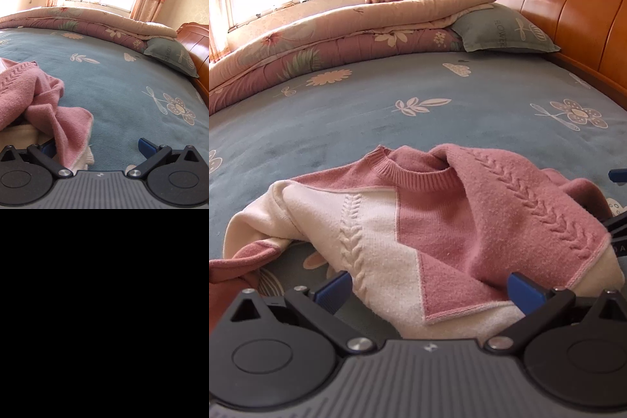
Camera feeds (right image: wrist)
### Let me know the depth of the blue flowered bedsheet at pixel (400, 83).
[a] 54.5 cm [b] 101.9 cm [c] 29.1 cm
[a] 54.5 cm

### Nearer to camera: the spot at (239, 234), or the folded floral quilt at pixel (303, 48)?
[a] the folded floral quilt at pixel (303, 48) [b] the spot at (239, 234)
[b] the spot at (239, 234)

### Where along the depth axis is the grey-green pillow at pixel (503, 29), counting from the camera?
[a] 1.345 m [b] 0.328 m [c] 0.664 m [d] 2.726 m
[c] 0.664 m

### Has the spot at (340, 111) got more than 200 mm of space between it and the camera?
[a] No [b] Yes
[b] Yes

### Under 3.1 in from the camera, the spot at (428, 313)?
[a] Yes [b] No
[b] No

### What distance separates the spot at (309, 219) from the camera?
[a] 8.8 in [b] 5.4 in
[a] 8.8 in

